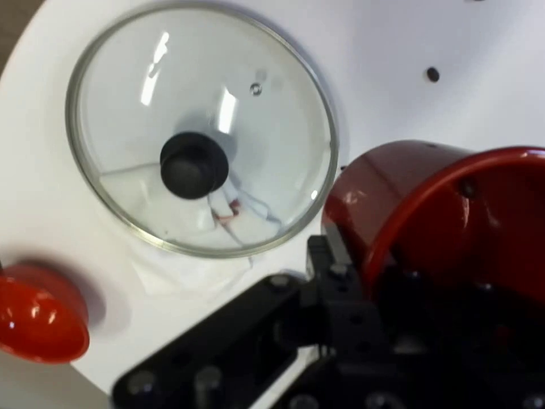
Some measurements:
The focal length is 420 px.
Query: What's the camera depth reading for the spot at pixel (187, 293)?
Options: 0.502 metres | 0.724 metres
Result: 0.502 metres
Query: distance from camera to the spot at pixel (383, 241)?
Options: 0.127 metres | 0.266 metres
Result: 0.127 metres
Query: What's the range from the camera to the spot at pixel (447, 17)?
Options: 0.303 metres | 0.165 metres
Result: 0.303 metres
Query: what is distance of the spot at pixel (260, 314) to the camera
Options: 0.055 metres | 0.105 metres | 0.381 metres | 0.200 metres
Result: 0.105 metres
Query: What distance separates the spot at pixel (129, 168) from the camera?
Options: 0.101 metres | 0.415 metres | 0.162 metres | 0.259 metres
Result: 0.415 metres
